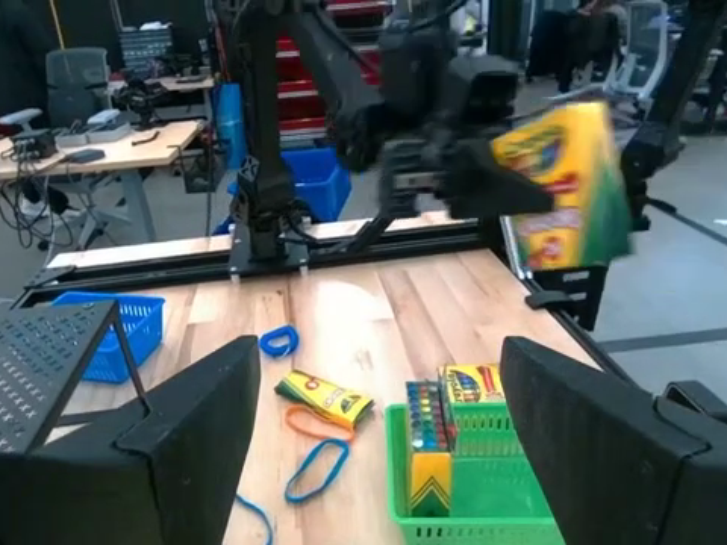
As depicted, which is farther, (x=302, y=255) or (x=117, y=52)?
(x=117, y=52)

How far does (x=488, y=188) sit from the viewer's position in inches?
13.60

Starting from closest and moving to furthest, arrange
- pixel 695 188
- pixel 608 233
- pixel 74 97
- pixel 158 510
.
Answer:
pixel 158 510 → pixel 608 233 → pixel 74 97 → pixel 695 188

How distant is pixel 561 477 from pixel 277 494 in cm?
37.8

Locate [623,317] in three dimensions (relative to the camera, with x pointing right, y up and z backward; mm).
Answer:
(1071, -185, -2069)

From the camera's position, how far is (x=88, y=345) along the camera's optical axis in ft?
1.236

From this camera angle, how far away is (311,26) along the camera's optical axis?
0.516 m

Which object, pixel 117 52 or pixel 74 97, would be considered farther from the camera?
pixel 117 52

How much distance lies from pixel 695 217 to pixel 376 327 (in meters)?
2.996

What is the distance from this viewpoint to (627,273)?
238.4cm

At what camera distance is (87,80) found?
261.1 cm

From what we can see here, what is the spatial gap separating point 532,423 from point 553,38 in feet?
17.220

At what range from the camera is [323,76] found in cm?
50.8

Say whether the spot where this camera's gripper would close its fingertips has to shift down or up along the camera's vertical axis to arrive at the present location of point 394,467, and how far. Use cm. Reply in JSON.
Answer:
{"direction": "down", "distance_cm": 12.8}

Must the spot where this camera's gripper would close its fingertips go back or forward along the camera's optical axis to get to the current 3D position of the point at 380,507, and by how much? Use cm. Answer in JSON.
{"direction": "forward", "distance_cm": 29.1}

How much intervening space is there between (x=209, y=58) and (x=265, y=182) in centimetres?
359.9

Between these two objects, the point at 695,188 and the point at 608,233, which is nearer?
the point at 608,233

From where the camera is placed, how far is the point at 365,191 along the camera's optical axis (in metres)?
3.521

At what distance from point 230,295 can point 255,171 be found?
18.6 cm

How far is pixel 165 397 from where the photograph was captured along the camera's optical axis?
0.242ft

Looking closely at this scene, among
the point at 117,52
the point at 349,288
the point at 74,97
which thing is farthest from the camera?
the point at 117,52

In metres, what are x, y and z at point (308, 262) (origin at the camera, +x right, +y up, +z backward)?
(-0.088, 0.015, -0.766)

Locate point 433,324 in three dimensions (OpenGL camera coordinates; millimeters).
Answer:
(89, -67, -630)

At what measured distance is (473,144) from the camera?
1.163 ft

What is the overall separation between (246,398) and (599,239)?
273 millimetres

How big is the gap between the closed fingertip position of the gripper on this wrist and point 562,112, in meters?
0.248

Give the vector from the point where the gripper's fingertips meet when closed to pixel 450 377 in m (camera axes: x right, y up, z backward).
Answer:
(0.083, -0.088, -0.395)
